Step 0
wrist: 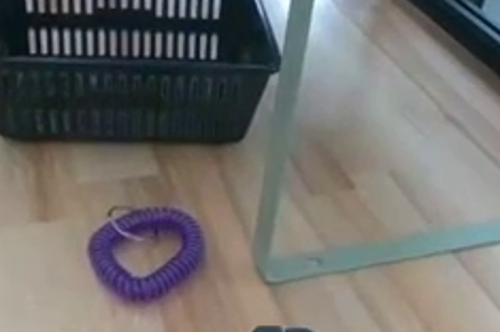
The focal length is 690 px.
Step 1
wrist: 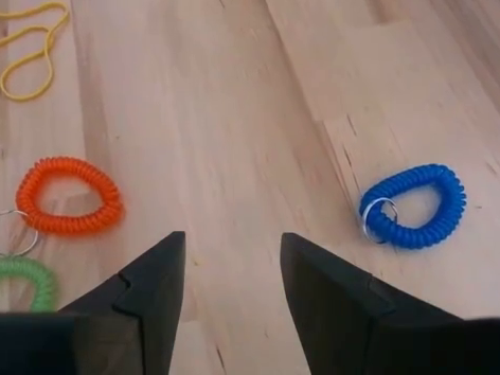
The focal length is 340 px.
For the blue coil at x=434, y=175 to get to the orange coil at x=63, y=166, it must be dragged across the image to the left.
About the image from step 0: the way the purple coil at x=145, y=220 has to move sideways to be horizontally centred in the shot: right.
